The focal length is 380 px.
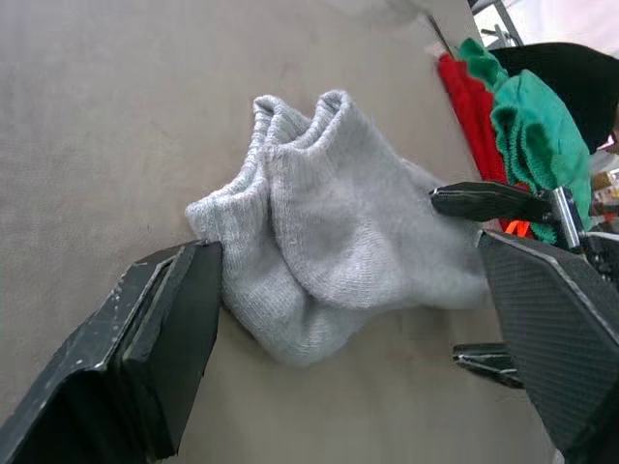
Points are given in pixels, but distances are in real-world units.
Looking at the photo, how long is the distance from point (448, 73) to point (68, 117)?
39.3 centimetres

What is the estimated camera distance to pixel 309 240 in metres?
0.113

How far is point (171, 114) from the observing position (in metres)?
0.120

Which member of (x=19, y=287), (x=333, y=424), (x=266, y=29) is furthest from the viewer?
(x=266, y=29)

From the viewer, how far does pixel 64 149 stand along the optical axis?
0.304 ft

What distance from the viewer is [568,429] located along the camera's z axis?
6.5cm

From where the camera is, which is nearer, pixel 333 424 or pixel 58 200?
pixel 58 200

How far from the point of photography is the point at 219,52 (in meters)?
0.147

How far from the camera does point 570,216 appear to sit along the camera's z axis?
22.5 centimetres

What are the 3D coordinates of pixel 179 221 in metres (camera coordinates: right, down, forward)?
(-0.037, -0.003, 0.109)

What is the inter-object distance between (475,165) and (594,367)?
1.134ft

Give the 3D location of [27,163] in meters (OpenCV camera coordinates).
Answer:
(-0.064, -0.015, 0.085)

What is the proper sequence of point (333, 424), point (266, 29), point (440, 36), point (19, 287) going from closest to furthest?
1. point (19, 287)
2. point (333, 424)
3. point (266, 29)
4. point (440, 36)

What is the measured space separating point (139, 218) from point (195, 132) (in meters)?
0.038

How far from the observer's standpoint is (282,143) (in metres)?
0.124

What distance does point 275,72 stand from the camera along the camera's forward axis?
17.3 centimetres

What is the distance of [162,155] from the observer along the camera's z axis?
11.2 centimetres

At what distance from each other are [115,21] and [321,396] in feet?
0.450

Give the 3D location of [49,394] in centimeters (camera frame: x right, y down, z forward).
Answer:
(-3.6, 2.3, 5.2)

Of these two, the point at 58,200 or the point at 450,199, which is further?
the point at 450,199

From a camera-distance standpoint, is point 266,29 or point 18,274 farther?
point 266,29

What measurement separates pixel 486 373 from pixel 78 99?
197 mm

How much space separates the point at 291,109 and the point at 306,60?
7.7cm
